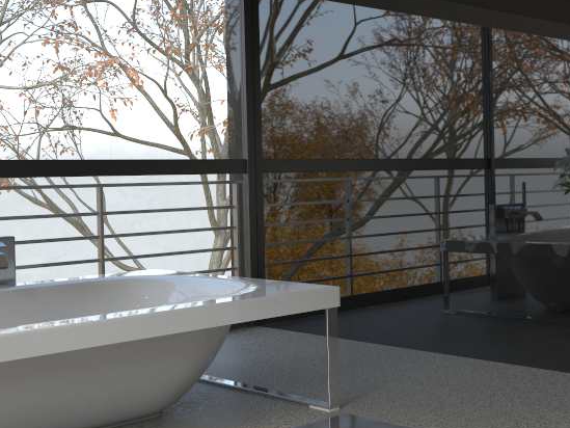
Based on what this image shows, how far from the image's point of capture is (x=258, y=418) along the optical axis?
3.70 metres

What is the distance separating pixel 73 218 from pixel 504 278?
16.5 metres

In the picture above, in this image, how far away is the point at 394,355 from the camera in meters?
4.88

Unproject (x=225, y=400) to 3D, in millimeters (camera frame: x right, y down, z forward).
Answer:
(-254, 803, 4018)

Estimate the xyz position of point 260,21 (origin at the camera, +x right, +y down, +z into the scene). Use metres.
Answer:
(-0.16, -1.23, 5.86)

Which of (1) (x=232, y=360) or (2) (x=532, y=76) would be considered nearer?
(2) (x=532, y=76)

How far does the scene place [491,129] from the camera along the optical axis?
15.0 ft

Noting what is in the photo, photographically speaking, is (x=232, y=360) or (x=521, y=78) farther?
(x=232, y=360)

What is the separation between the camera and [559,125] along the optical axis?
14.1 feet

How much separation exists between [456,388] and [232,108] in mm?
6643

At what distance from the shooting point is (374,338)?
17.2 ft

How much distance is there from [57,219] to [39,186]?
4.80 ft

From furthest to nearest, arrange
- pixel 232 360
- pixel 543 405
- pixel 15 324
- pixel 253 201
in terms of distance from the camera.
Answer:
pixel 253 201, pixel 232 360, pixel 15 324, pixel 543 405

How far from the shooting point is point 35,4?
1809cm

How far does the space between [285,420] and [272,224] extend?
2.32 metres

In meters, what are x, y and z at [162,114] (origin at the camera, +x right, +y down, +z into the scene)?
(-2.48, -2.01, 18.73)

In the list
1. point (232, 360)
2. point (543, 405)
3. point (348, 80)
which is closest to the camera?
point (543, 405)

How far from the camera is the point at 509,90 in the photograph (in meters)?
4.50

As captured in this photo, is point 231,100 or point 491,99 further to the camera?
point 231,100

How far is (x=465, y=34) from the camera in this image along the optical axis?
468 cm

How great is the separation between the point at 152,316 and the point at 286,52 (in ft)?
9.49

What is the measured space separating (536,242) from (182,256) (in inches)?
145

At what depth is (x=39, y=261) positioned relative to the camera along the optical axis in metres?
6.48
